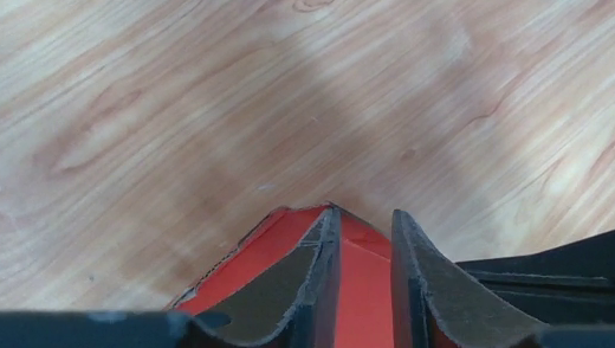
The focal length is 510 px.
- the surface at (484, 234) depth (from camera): 0.307 meters.
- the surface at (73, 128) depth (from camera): 0.221 meters.
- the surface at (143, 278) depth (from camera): 0.243 meters.
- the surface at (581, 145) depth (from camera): 0.321 meters.
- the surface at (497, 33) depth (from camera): 0.283 meters.
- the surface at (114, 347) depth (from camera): 0.035 meters.
